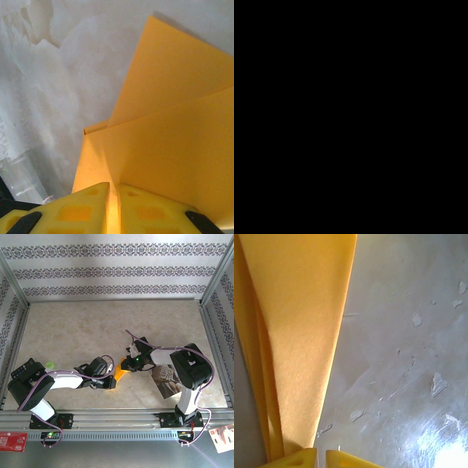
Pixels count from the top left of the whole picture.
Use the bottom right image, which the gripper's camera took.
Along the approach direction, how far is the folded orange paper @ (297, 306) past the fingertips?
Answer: It's 1 cm.
